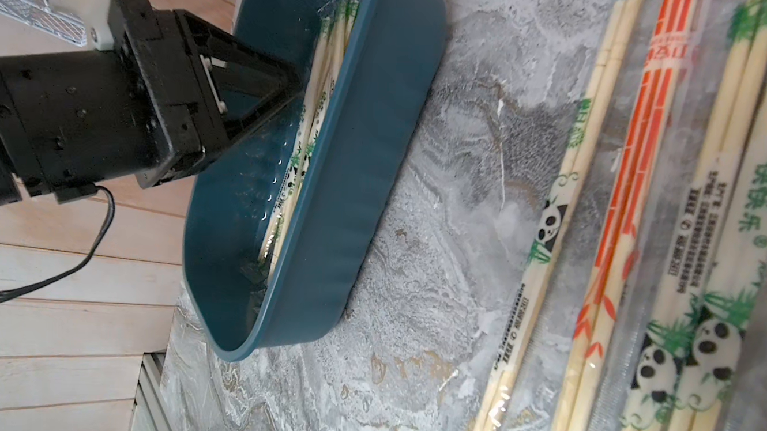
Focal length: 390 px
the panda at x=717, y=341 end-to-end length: 2.6 centimetres.
